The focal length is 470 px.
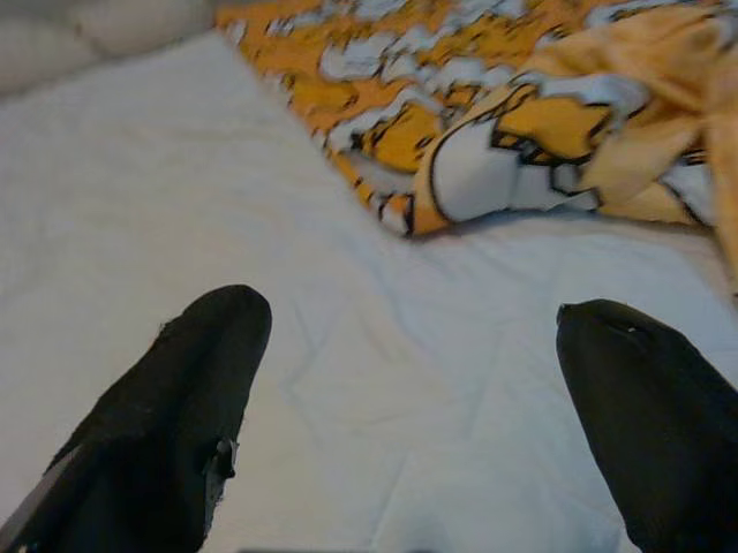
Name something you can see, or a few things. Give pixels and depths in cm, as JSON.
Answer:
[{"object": "bare mattress", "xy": [392, 347], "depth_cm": 33.1}]

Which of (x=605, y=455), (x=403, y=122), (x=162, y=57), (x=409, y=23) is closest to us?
(x=605, y=455)

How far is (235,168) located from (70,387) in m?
0.302

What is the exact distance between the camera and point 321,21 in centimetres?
90.0

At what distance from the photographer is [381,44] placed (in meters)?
0.751

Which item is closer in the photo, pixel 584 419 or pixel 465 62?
pixel 584 419

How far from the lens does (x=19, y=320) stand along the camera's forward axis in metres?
0.415

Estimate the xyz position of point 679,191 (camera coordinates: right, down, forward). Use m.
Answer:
(0.232, -0.066, 0.354)

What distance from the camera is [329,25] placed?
2.850ft

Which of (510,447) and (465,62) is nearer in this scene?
(510,447)

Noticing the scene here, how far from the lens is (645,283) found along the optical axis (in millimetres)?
335

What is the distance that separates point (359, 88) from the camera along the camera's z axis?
2.077ft

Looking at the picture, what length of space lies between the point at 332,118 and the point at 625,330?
55.5 cm

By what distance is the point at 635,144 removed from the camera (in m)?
0.371

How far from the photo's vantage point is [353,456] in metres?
0.281

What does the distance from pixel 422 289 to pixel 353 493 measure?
15.8cm

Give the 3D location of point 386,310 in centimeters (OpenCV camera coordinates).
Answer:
(0.9, 2.5, 35.6)

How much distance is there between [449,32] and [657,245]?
53.6 cm
